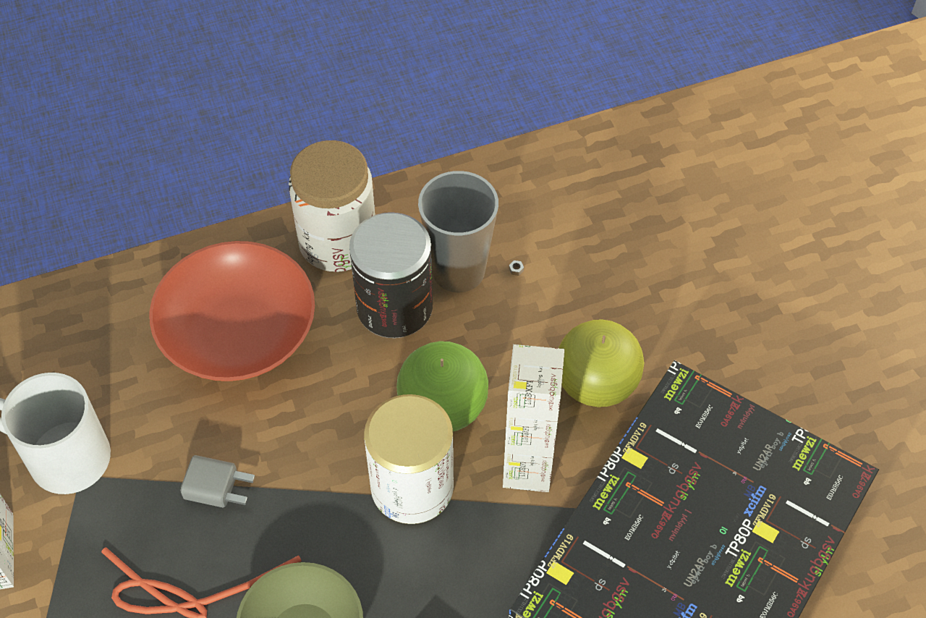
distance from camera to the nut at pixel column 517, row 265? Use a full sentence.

Relative to the camera, the nut at pixel column 517, row 265 sits at a depth of 1.4 m.

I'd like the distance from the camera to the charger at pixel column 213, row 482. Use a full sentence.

The camera sees the charger at pixel column 213, row 482 at a depth of 1.2 m.

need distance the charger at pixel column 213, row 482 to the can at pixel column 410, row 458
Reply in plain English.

Straight-line distance, the charger at pixel column 213, row 482 to the can at pixel column 410, row 458: 0.2 m.

